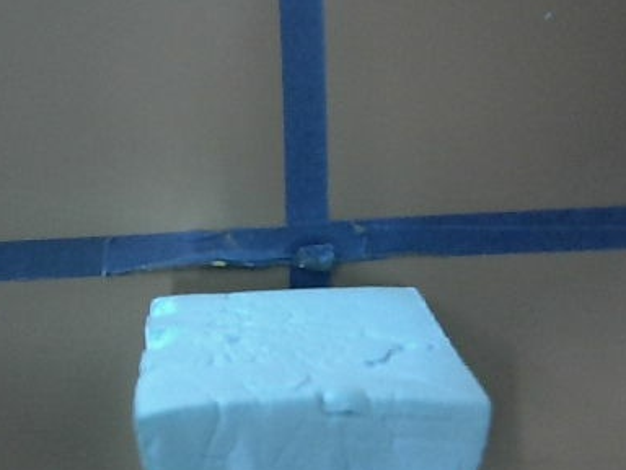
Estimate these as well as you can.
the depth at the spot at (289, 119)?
about 175 millimeters
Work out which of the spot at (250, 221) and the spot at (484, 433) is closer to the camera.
the spot at (484, 433)
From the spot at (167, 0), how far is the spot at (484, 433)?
about 115 millimeters
